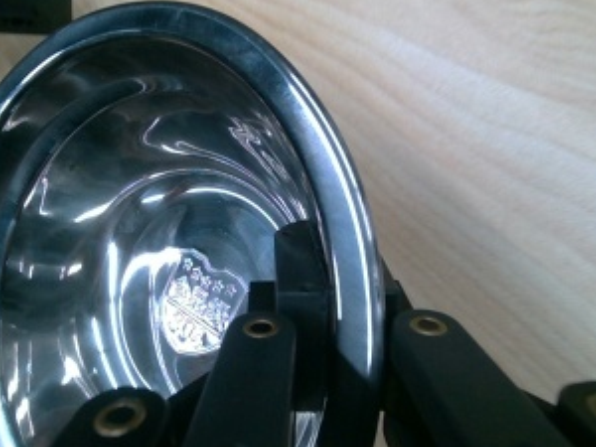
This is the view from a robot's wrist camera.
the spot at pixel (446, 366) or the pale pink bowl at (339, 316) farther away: Not found.
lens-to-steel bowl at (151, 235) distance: 17.2 cm.
